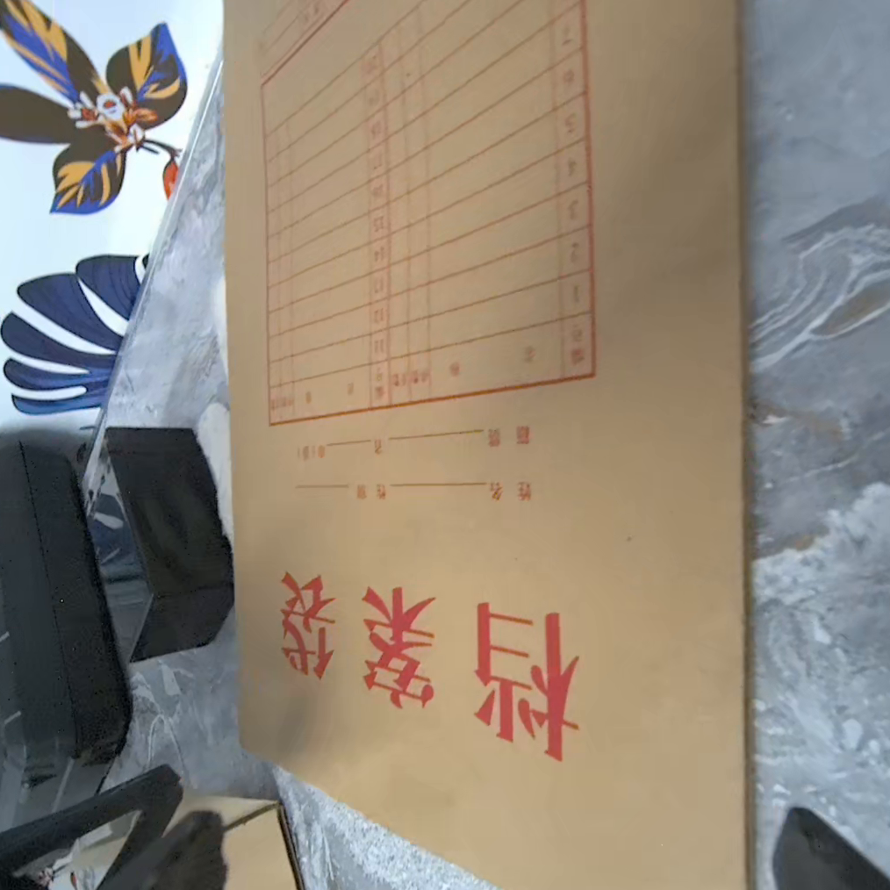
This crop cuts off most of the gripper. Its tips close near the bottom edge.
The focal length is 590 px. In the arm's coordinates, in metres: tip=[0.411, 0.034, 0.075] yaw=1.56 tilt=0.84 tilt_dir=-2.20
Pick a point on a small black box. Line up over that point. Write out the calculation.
Small black box: pixel (166, 541)
Going straight down, the gripper lands at: (685, 734)
Error right in the image ≈ -0.269 m
Error up in the image ≈ 0.031 m
Image right, in the arm's axes = (cos(yaw), sin(yaw)) = (cos(1.56), sin(1.56)) = (0.011, 1.000)
Image up, in the arm's axes = (-sin(yaw), cos(yaw)) = (-1.000, 0.011)
Move = error right * image right + error up * image up = -0.269 * (0.011, 1.000) + 0.031 * (-1.000, 0.011) = (-0.034, -0.269) m
Target = tip + move = (0.411, 0.034) + (-0.034, -0.269) = (0.377, -0.235) m
Length of the move = sqrt((-0.034)^2 + (-0.269)^2) = 0.271 m
Lined up to begin with (within 0.02 m)? 0.271 >= 0.02, so no
